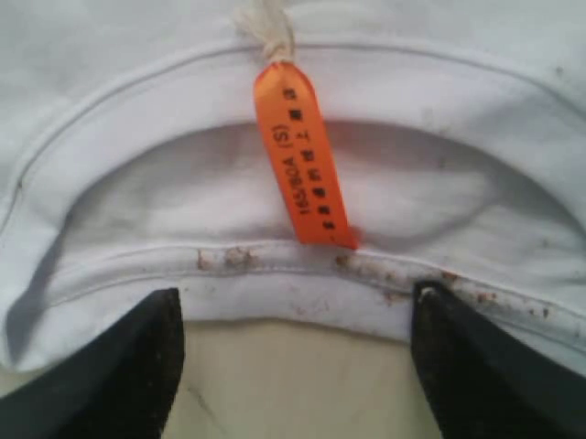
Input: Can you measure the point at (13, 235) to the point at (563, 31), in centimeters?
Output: 14.6 centimeters
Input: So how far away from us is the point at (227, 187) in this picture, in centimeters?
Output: 11.8 centimeters
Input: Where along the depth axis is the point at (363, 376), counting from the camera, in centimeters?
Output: 13.1 centimeters
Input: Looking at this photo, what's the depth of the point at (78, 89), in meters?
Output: 0.116 meters
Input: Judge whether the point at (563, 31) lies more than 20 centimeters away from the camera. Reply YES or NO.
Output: NO
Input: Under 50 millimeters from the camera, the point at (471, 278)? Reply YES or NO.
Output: NO
